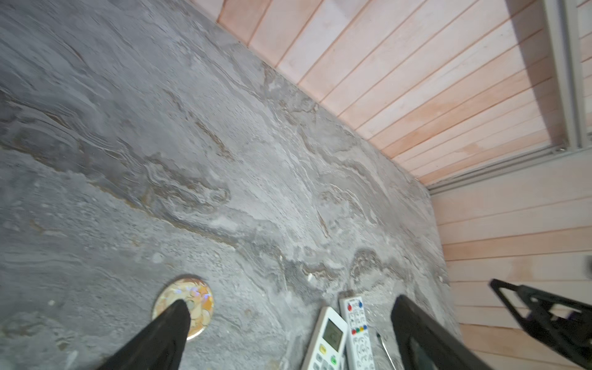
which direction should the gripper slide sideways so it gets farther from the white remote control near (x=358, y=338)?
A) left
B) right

A

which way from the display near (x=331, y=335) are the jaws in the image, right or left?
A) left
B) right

A

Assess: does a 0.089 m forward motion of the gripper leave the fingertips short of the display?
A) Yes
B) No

A

